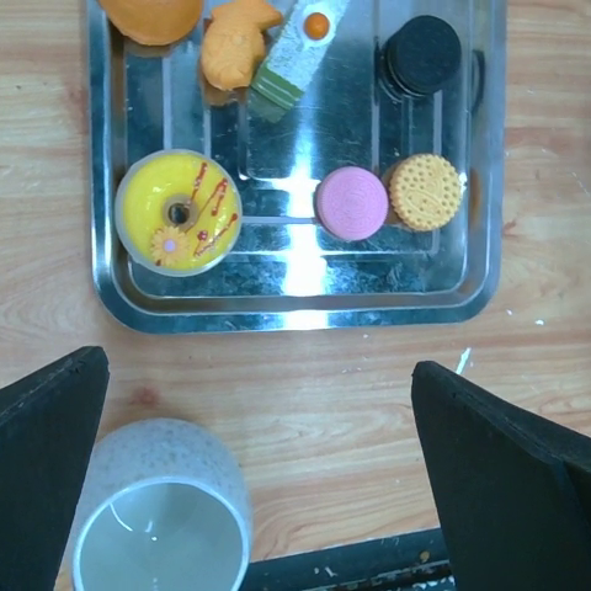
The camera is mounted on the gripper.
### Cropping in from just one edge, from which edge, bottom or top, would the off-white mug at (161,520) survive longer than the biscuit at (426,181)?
top

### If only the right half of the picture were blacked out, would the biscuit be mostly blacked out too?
yes

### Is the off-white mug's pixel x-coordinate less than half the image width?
yes

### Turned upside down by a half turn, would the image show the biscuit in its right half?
no

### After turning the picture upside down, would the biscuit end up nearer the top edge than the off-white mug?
no

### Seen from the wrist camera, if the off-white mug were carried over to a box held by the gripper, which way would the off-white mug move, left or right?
right

